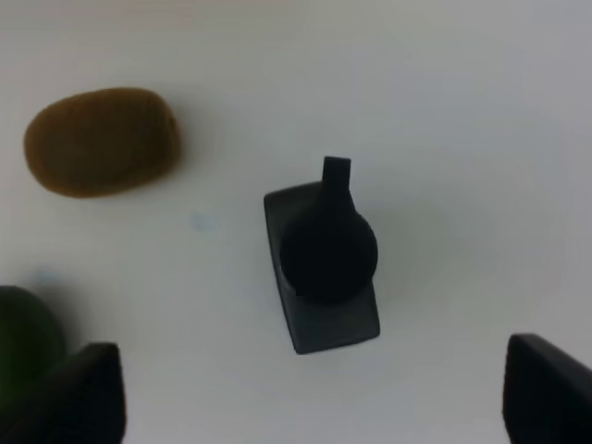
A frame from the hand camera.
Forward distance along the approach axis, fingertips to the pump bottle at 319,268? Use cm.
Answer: 6 centimeters
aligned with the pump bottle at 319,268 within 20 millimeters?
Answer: Yes
